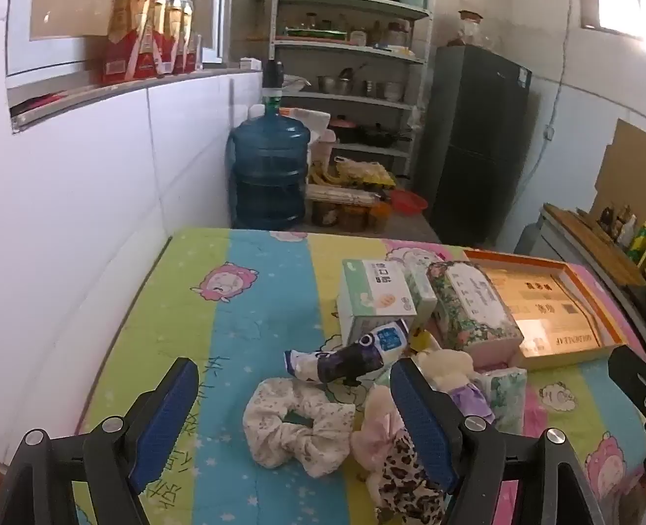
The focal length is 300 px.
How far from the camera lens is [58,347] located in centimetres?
19.4

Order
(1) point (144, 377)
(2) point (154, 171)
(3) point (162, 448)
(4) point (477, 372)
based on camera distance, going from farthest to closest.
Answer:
1. (2) point (154, 171)
2. (4) point (477, 372)
3. (1) point (144, 377)
4. (3) point (162, 448)

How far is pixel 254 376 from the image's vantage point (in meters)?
0.286

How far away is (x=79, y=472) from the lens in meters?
0.046

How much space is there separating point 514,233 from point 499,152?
655mm

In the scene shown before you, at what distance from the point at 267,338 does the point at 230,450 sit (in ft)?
0.447

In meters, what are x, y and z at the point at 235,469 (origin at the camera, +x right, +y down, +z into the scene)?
(-0.071, 0.174, 0.205)

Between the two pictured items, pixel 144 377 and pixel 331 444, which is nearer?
pixel 331 444

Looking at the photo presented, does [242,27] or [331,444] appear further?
[242,27]

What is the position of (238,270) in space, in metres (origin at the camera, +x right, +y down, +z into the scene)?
(-0.119, 0.011, 0.419)

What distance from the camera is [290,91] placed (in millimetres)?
1732

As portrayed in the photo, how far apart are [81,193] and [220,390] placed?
0.250 meters

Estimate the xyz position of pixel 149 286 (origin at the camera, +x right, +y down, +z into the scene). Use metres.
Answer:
(-0.241, 0.031, 0.373)

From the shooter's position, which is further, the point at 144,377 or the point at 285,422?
the point at 144,377

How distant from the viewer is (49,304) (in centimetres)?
18.8

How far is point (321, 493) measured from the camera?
0.197 m

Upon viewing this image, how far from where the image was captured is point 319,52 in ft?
5.960

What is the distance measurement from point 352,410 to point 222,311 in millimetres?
201

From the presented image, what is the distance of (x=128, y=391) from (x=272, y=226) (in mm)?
881

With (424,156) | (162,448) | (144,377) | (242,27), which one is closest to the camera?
(162,448)

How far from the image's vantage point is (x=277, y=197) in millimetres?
1044

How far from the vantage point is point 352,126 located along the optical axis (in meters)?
1.968

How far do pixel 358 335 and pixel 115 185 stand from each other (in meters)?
0.335
